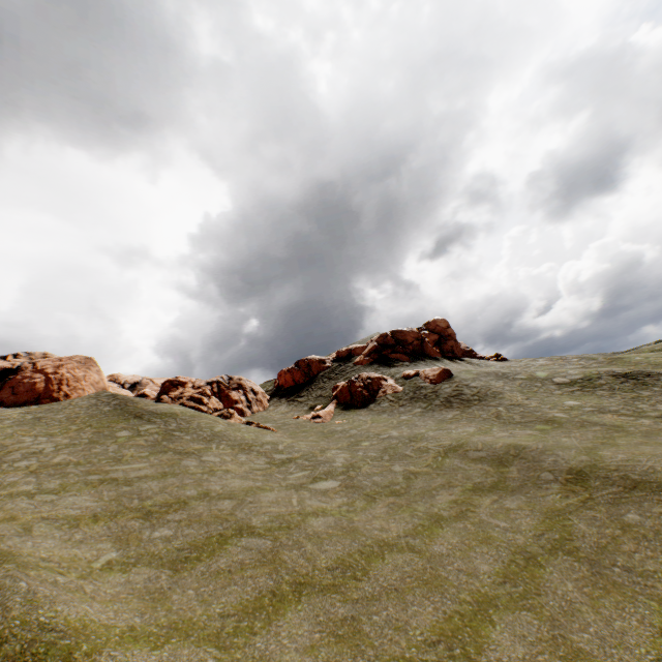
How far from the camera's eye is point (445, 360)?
143ft

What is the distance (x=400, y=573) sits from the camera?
363 inches

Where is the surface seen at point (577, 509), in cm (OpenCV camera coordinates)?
(889, 643, 1192)

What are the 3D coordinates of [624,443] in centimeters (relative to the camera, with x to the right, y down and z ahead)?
(1485, 568, 1677)

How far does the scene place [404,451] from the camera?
19797 millimetres

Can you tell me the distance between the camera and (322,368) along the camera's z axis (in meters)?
46.5

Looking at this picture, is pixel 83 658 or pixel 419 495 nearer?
pixel 83 658

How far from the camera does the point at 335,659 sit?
21.5ft

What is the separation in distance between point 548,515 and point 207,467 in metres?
15.1

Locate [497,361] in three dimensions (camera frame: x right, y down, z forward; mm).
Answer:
(24921, 4581, 49688)

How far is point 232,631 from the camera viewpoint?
7074mm

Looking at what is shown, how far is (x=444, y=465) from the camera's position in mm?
17203

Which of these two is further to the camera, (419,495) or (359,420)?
(359,420)

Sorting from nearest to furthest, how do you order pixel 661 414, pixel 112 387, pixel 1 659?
1. pixel 1 659
2. pixel 661 414
3. pixel 112 387

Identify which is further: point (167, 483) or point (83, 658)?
point (167, 483)

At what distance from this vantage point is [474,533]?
11297 mm

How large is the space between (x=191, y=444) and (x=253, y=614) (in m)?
14.3

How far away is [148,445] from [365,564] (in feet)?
49.6

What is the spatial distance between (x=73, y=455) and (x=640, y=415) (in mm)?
33785

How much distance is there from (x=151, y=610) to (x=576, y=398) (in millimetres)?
29666

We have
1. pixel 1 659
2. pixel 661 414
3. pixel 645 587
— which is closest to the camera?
pixel 1 659

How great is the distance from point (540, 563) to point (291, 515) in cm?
804

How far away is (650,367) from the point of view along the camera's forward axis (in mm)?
34531
